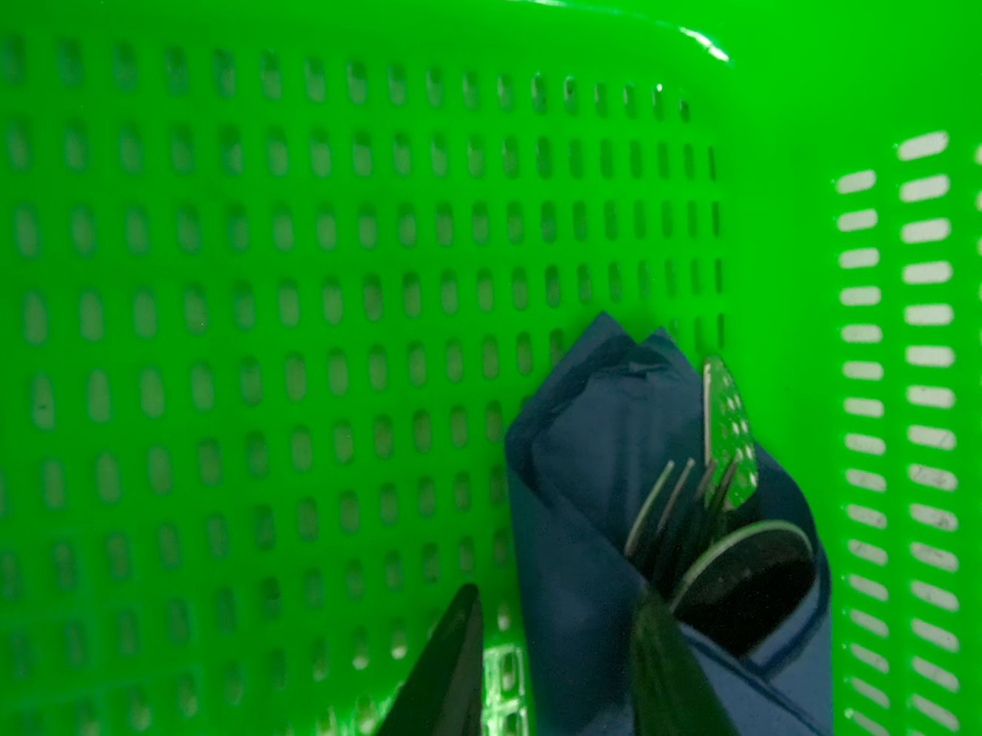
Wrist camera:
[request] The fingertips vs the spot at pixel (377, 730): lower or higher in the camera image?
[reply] higher
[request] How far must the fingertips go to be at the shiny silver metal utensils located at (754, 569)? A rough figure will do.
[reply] 0.04 m
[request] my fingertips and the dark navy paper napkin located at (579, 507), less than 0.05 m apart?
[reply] yes
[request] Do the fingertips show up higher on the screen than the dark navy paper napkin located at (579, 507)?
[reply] no
